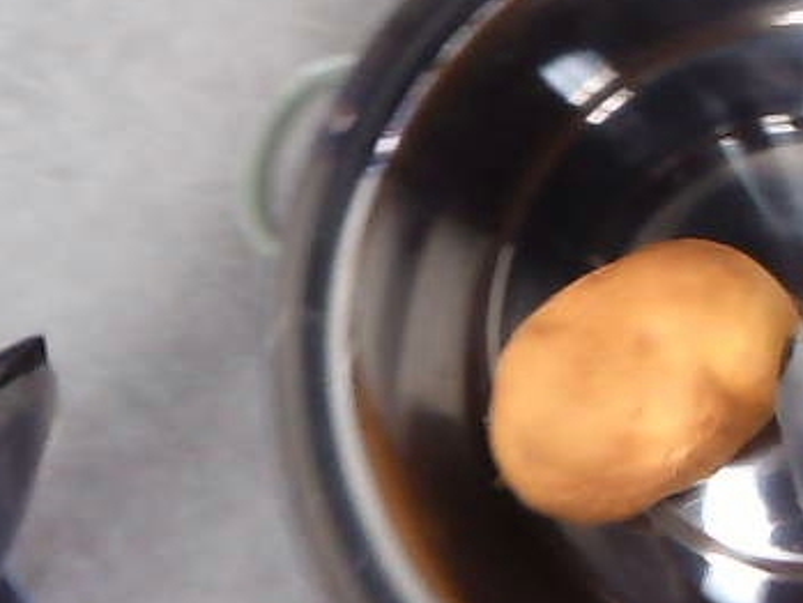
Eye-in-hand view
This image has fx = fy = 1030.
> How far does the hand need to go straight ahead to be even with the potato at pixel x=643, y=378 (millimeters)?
105mm
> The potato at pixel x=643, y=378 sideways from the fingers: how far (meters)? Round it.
right 0.06m
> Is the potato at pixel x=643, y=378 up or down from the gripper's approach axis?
down
